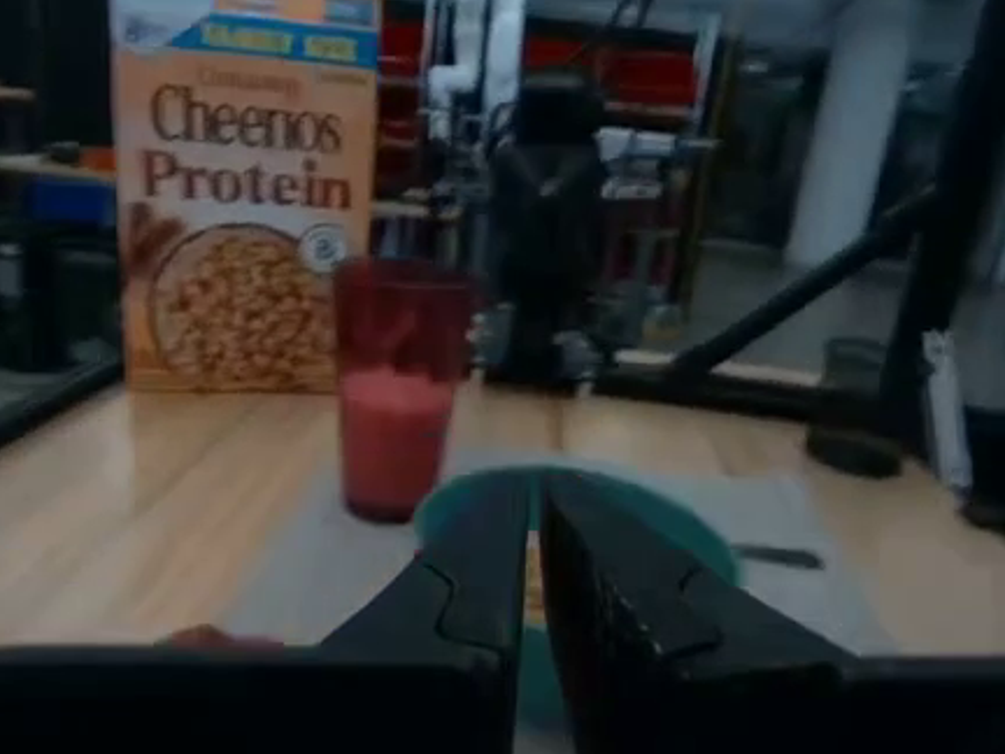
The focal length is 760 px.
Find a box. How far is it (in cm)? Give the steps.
Pixel: (245, 47)
Opposite edges: (118, 175), (372, 181)
Size in pixels = sqrt((372 - 118)^2 + (181 - 175)^2) = 254 px
Physical size: about 20.0 cm
Distance = focal length * physical size / size in pixels = 760 * 20.0 / 254 = 59.8 cm
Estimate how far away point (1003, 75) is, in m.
0.634
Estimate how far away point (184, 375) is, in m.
0.658
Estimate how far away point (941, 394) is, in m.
0.690
